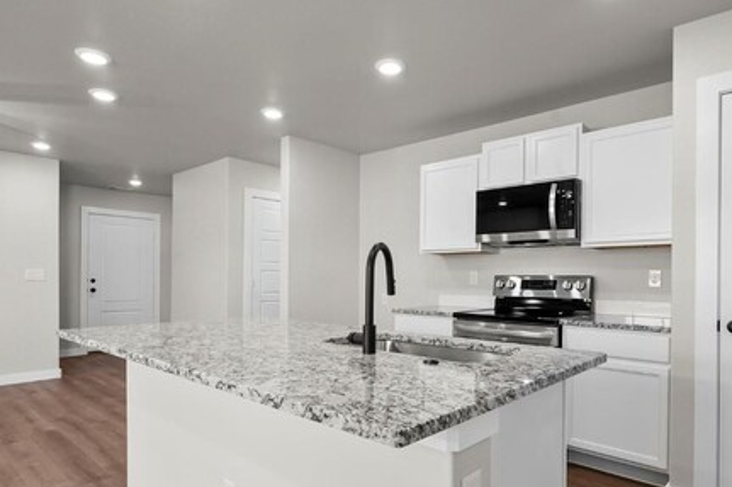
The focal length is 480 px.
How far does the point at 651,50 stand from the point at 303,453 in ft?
9.27

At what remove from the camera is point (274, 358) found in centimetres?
143

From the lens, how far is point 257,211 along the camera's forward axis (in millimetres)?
5694

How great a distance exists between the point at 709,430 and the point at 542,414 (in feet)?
4.77

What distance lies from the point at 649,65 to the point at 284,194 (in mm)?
3051

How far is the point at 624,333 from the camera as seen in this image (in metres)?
2.65

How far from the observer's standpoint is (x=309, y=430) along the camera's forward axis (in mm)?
1363

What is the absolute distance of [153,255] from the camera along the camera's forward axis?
7.69 m

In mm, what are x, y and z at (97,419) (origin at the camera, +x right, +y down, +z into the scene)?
(-2153, 1437, 3930)

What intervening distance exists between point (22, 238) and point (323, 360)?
5.44 metres

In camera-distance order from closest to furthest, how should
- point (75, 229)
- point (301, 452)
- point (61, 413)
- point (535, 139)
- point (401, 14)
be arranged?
point (301, 452) < point (401, 14) < point (535, 139) < point (61, 413) < point (75, 229)

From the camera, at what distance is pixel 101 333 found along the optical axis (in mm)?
1937

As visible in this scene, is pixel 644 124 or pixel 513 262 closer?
pixel 644 124

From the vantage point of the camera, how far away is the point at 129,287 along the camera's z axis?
24.2 ft

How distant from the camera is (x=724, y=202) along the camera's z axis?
7.45ft

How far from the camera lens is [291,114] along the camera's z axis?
4022 millimetres

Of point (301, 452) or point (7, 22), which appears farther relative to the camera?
point (7, 22)

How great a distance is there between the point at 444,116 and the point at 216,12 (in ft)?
6.48

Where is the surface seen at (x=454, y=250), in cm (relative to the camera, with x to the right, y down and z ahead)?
(75, 7, 401)

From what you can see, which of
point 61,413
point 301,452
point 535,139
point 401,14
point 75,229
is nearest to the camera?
point 301,452

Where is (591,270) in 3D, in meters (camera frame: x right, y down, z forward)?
(1.67, 0.21, 3.45)

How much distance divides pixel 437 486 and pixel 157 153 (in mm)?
5169

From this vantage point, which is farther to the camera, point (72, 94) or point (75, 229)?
point (75, 229)
